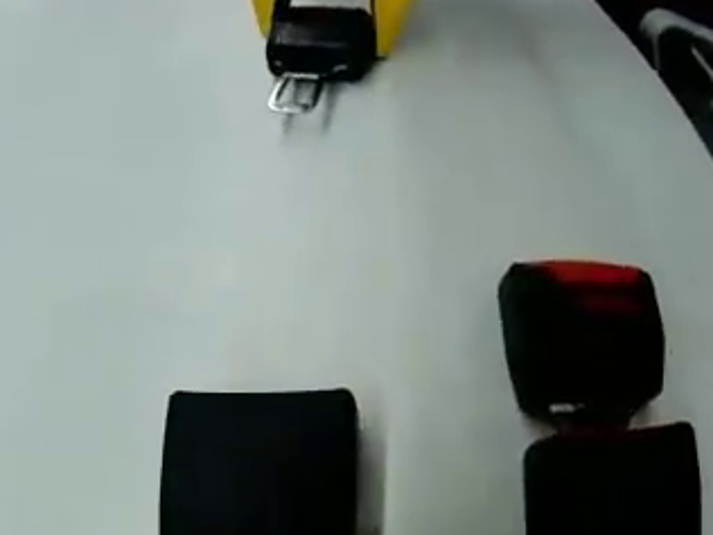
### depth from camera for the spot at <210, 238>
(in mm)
173 mm

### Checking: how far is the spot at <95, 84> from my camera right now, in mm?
239 mm

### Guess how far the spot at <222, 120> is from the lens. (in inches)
8.3 in

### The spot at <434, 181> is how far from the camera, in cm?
18.9 cm

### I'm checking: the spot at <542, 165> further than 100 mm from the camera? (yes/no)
yes

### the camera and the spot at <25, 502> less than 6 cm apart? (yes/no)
no

